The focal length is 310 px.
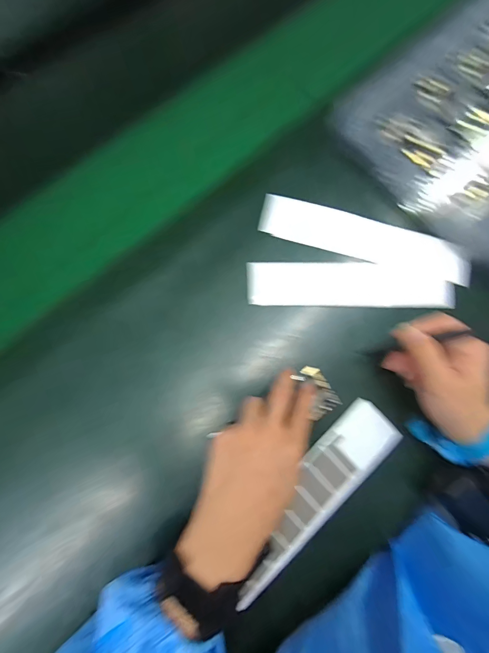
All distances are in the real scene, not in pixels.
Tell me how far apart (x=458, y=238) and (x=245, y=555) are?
1.254 ft

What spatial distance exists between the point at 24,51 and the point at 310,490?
852 mm

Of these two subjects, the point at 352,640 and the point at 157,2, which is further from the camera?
the point at 157,2

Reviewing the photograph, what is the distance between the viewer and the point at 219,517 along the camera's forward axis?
0.724 ft

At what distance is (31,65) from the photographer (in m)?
0.580

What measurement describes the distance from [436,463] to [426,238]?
0.808 feet

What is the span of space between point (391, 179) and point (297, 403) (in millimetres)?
284

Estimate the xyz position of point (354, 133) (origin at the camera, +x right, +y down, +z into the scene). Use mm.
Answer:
(131, -230, 370)

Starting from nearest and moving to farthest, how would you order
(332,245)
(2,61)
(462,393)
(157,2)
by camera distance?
(462,393) < (332,245) < (2,61) < (157,2)

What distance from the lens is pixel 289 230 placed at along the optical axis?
1.179 feet

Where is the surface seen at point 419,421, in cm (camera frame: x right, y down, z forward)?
(17.1, 9.3, 30.4)

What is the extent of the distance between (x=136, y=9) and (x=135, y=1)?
0.012 m

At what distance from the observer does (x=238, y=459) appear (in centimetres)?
23.9

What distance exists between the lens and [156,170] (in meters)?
0.421

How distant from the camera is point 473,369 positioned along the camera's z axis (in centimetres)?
26.3

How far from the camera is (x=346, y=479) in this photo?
0.990 ft

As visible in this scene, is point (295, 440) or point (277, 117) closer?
point (295, 440)

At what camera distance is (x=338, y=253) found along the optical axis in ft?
1.172

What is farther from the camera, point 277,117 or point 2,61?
point 2,61

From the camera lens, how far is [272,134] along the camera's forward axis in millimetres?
399

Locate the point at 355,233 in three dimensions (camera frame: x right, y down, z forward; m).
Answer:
(0.128, -0.108, 0.359)

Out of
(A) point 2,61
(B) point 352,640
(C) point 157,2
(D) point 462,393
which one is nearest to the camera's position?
(B) point 352,640

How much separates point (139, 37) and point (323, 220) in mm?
666
